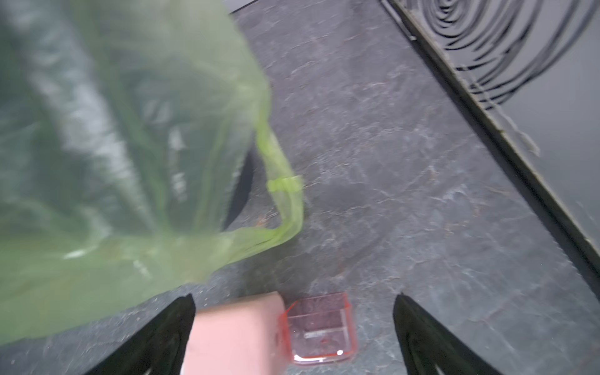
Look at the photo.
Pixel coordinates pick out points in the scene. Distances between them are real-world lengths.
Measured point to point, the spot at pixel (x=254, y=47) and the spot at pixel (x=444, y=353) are 39.5 centimetres apart.
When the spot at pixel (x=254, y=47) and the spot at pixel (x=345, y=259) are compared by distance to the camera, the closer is the spot at pixel (x=345, y=259).
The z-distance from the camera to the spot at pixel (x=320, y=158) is 25.5 centimetres.
